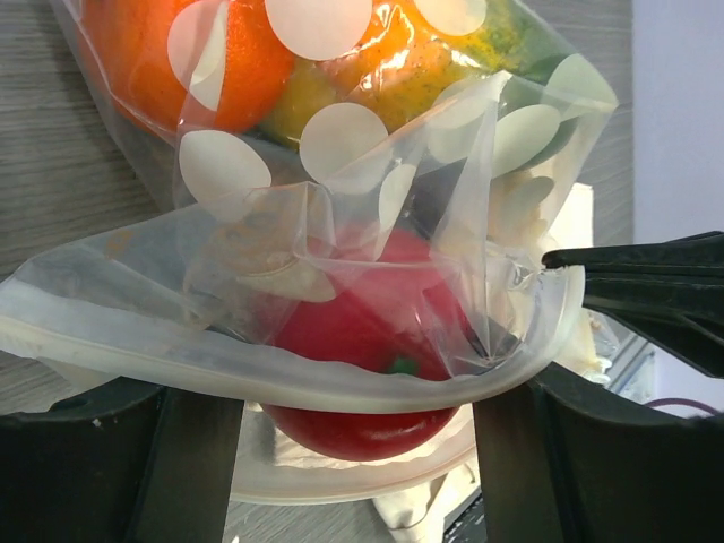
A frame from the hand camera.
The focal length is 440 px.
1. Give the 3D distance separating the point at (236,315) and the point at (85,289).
3.2 centimeters
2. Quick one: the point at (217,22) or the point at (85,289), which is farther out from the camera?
The point at (217,22)
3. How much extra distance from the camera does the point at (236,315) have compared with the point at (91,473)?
4.7 centimeters
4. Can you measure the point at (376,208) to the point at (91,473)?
8.0 centimeters
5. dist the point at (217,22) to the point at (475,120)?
7.4 centimeters
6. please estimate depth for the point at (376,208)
11.2 centimeters
